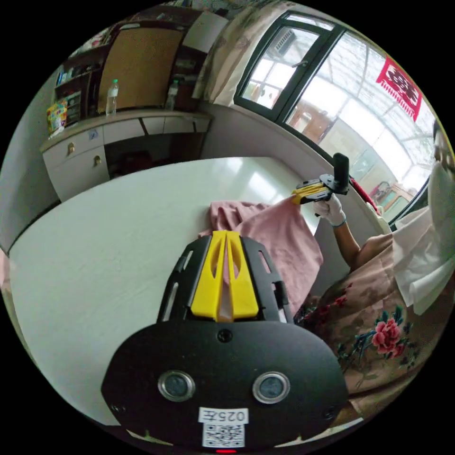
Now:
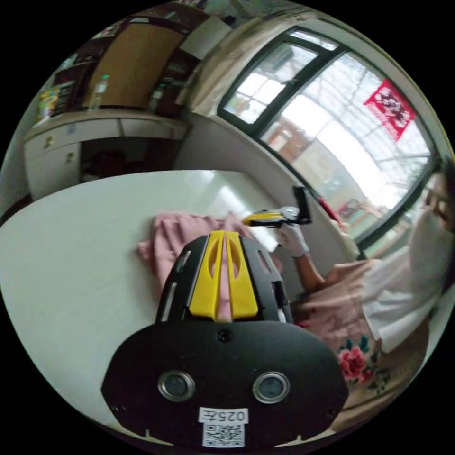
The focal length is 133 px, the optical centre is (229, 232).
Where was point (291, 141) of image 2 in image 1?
[314, 123]
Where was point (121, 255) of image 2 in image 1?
[173, 231]
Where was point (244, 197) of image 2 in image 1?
[277, 179]
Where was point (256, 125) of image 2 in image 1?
[277, 110]
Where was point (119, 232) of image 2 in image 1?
[169, 211]
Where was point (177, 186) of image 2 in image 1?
[215, 171]
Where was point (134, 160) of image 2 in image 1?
[160, 158]
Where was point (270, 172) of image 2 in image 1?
[299, 154]
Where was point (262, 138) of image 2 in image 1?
[286, 122]
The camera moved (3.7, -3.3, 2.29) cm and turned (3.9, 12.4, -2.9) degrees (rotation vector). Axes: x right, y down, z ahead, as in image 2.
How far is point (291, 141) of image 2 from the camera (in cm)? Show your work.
In image 1: (314, 123)
Lens distortion: too large to triangulate
Depth by eye ≈ 86.1 cm
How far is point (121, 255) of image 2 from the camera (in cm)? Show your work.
In image 1: (173, 231)
Lens distortion: too large to triangulate
Depth by eye ≈ 18.4 cm
